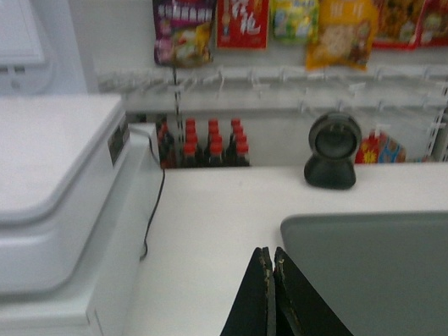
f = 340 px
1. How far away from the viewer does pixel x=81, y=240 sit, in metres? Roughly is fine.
0.29 m
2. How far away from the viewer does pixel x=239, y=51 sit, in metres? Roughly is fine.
1.01 m
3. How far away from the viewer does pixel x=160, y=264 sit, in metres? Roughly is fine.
0.46 m
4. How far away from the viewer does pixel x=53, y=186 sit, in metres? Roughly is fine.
0.26 m
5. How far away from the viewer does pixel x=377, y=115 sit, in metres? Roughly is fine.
1.11 m
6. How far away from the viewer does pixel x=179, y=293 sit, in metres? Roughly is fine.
0.41 m
